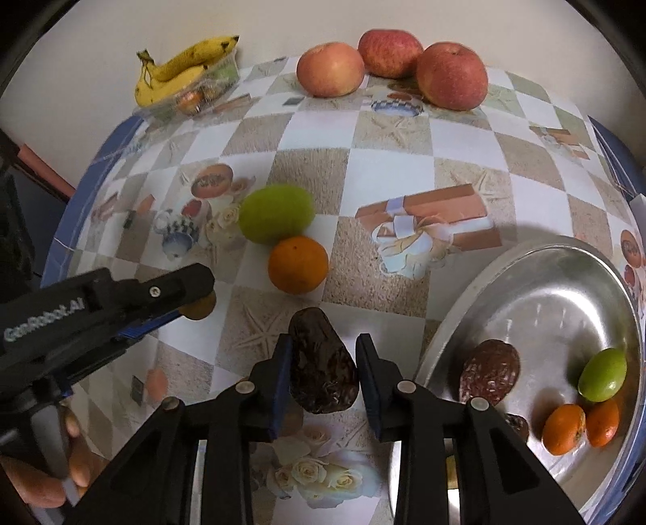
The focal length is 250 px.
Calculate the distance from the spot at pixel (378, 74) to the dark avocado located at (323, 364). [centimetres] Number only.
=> 31.2
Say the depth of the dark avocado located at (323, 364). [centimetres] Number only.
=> 10.8
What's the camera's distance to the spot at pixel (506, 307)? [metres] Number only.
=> 0.125
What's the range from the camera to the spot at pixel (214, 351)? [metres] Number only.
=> 0.162
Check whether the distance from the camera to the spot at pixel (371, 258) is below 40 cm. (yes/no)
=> yes
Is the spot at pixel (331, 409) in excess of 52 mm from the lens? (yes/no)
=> yes
